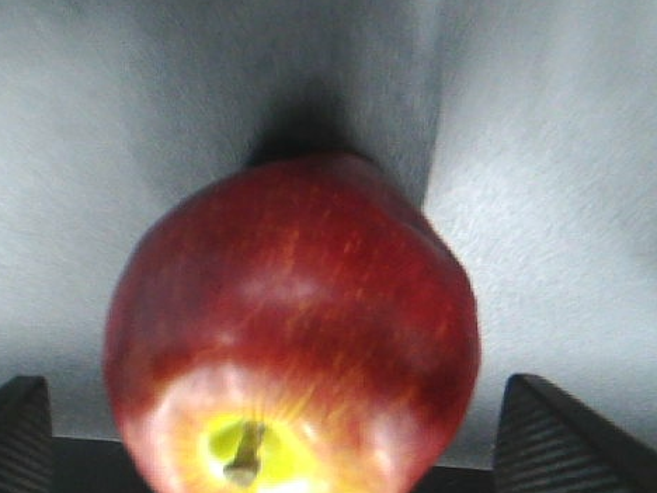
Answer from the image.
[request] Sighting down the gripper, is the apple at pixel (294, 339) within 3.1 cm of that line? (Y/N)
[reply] Y
